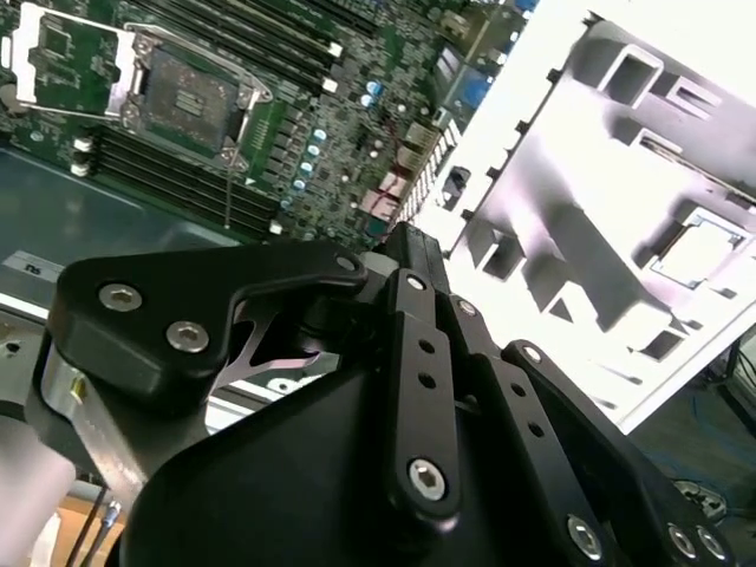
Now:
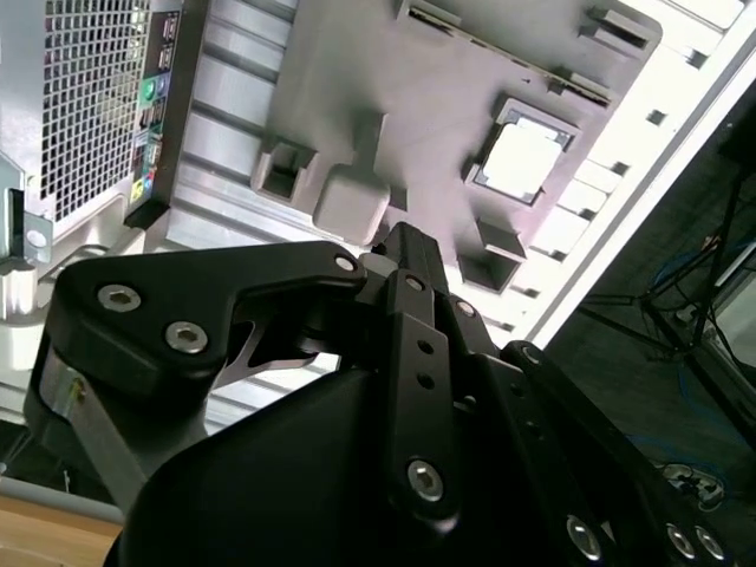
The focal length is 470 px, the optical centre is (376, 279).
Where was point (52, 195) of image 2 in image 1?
hidden
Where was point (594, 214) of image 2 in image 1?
[736, 294]
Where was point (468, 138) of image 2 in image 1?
[647, 234]
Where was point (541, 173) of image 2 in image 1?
[710, 265]
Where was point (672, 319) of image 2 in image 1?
hidden
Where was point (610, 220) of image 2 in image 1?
[749, 300]
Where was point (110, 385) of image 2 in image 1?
on the gripper
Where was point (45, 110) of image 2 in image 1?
hidden
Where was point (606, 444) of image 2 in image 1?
on the gripper
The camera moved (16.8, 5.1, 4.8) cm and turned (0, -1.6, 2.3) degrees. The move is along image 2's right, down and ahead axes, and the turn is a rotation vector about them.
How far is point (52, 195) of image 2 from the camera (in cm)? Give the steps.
Same point in image 1: hidden, so can't triangulate
Depth by eye ≈ 21.9 cm
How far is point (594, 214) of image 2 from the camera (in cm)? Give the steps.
Same point in image 1: (736, 294)
Lens distortion: small
Corrected for the turn = (736, 294) rotated by (0, 1.6, -2.3) degrees = (758, 279)
Disparity in x = 758 − 594 = 164 px
Pixels from centre = 758 − 376 = 382 px
Depth = (focal length × move right − pixels from centre × move ahead) / disparity = (470 × 16.8 − 382 × 4.8) / 164 = (7896 − 1833.6) / 164 = 6062.4 / 164 = 37.0 cm
